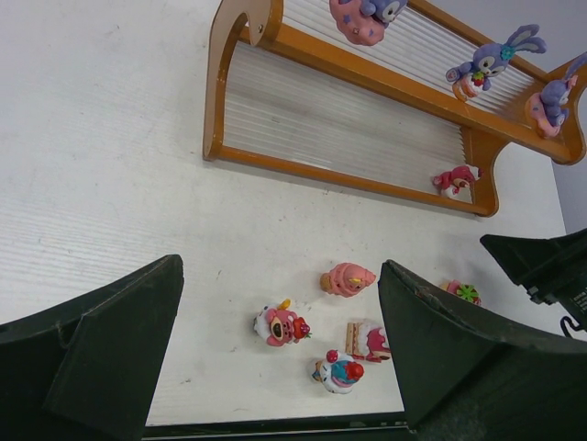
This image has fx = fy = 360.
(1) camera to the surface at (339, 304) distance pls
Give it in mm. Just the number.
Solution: 438
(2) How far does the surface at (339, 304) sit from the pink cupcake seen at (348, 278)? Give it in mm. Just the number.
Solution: 74
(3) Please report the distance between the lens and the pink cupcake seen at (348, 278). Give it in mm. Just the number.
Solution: 376
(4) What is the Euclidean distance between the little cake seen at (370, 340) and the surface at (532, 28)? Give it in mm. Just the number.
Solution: 346
